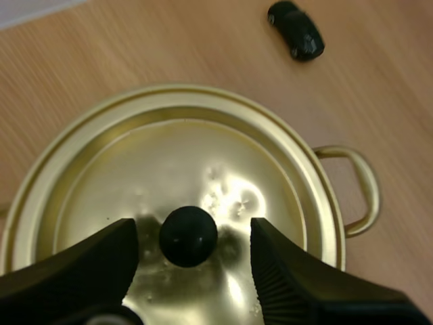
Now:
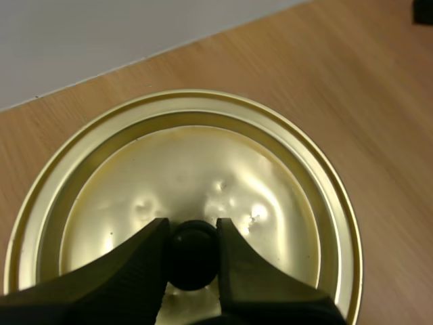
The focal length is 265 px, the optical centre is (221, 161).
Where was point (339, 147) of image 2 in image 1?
[387, 119]
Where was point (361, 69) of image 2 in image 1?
[420, 12]
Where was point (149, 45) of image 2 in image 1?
out of view
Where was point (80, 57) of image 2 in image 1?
out of view
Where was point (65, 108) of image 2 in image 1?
[17, 59]
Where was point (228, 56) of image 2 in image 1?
out of view
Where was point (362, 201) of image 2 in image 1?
[412, 190]
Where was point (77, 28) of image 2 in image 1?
out of view
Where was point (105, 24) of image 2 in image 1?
out of view
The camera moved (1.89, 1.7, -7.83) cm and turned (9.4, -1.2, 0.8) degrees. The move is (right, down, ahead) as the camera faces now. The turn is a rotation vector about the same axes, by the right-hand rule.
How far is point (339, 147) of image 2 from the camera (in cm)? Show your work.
Match in image 1: (387, 119)
Lens distortion: small
Without the rotation = (387, 119) rotated by (-9.4, 1.2, -0.8) degrees = (392, 160)
Parallax in x = 392 - 339 = 53 px
Pixels from centre = 392 - 221 = 171 px
Depth = (focal length × move right - pixels from centre × move ahead) / parallax = (265 × 1.89 - 171 × (-7.83)) / 53 = (500.85 - (-1338.93)) / 53 = 1839.78 / 53 = 34.7 cm
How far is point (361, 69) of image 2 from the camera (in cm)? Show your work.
Match in image 1: (420, 12)
Lens distortion: small
Without the rotation = (420, 12) rotated by (-9.4, 1.2, -0.8) degrees = (412, 61)
Parallax in x = 412 - 361 = 51 px
Pixels from centre = 412 - 221 = 191 px
Depth = (focal length × move right - pixels from centre × move ahead) / parallax = (265 × 1.89 - 191 × (-7.83)) / 51 = (500.85 - (-1495.53)) / 51 = 1996.38 / 51 = 39.1 cm
